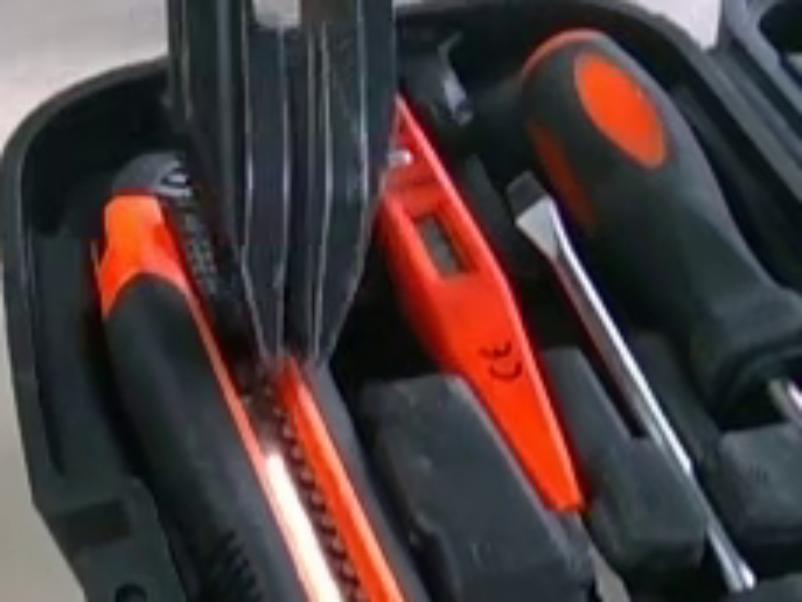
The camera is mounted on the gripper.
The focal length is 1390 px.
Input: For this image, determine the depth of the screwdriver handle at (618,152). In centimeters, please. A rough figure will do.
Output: 24 cm.
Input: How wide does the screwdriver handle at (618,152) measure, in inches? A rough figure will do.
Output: 1 in.
